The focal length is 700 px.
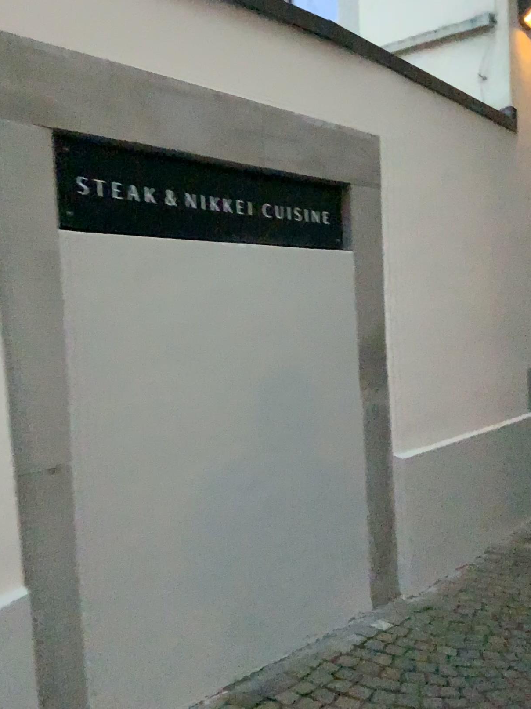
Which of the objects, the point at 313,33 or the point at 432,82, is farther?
the point at 432,82

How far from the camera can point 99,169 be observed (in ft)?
7.16

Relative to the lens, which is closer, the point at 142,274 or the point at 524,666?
the point at 142,274

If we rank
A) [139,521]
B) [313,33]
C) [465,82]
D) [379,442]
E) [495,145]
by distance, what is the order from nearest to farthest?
[139,521]
[313,33]
[379,442]
[495,145]
[465,82]

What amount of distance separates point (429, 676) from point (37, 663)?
4.51ft

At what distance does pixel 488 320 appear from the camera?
4.36 meters

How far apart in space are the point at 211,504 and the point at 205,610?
361 mm

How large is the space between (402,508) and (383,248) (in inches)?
48.6

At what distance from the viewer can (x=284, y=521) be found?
9.05 ft

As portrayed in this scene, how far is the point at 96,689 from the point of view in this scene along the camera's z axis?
83.2 inches

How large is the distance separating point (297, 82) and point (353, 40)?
49 centimetres

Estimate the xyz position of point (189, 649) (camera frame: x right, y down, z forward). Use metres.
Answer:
(-0.26, 1.00, 2.38)

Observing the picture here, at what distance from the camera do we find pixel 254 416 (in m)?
2.63

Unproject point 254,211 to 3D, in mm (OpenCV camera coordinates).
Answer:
(-42, -553, 2696)

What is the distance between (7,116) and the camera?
1899mm

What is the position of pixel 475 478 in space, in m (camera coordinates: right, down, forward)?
(1.20, 0.71, 4.05)

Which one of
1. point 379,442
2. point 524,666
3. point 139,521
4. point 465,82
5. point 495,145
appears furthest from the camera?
point 465,82

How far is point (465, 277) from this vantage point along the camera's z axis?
408cm

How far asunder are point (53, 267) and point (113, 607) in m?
1.05

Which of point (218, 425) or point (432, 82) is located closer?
point (218, 425)

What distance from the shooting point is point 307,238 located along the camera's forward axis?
2894mm

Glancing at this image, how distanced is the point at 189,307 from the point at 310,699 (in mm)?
1377

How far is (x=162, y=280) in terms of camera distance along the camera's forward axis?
2.31m
